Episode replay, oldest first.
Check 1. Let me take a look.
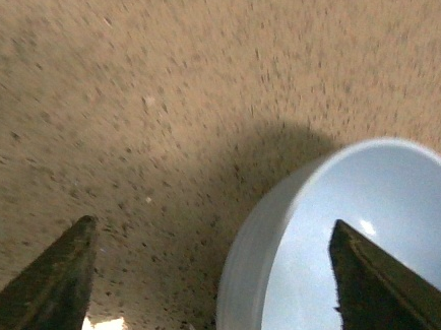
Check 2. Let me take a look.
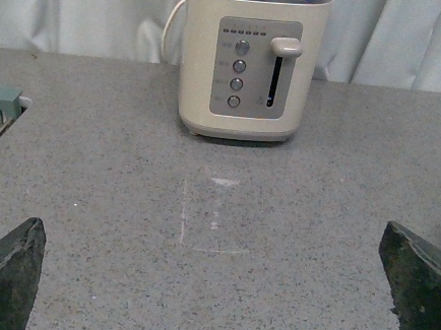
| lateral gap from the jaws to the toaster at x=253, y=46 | 7.5 centimeters to the right |
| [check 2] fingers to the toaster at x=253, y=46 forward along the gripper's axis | 34.3 centimeters |
